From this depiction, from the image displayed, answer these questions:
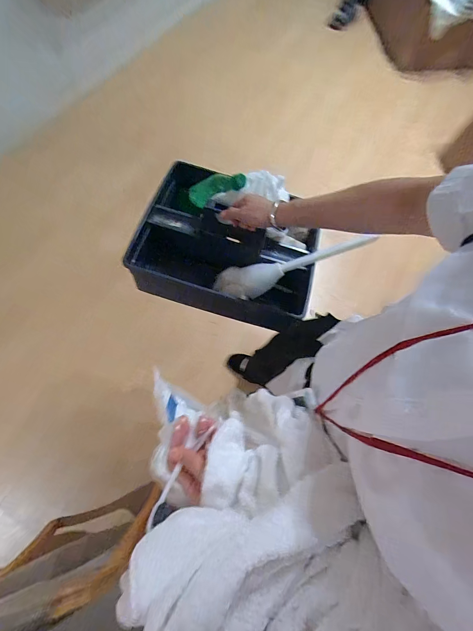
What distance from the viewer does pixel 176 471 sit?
0.347 m

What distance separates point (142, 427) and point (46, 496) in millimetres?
398

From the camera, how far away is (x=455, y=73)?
1818 millimetres

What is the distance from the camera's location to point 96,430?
1.205m

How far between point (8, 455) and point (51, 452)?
140 millimetres

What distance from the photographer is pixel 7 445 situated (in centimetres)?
110.5

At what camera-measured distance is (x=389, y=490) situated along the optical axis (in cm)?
19.0

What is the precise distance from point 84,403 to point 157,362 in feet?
1.061

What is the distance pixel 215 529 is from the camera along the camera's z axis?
10.08 inches

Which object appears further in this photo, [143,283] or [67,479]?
[67,479]

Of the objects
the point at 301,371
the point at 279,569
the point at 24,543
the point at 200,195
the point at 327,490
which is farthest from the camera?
the point at 24,543

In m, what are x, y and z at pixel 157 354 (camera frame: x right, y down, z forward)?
(-0.350, 0.172, 1.325)

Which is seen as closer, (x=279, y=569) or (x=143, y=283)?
(x=279, y=569)

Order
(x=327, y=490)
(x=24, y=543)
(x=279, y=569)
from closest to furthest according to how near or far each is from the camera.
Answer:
(x=279, y=569) → (x=327, y=490) → (x=24, y=543)

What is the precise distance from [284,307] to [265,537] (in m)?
0.516

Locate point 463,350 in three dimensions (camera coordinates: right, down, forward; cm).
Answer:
(13.7, 2.1, 18.2)

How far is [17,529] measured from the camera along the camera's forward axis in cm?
105.5

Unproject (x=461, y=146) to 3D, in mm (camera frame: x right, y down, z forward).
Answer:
(1172, -883, 1561)

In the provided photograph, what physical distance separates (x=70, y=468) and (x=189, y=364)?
599mm

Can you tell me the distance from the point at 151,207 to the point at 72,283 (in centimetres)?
75.9

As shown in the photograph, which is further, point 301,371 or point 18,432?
point 18,432

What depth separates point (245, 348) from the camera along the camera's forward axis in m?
1.363

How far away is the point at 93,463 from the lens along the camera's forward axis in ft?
3.871
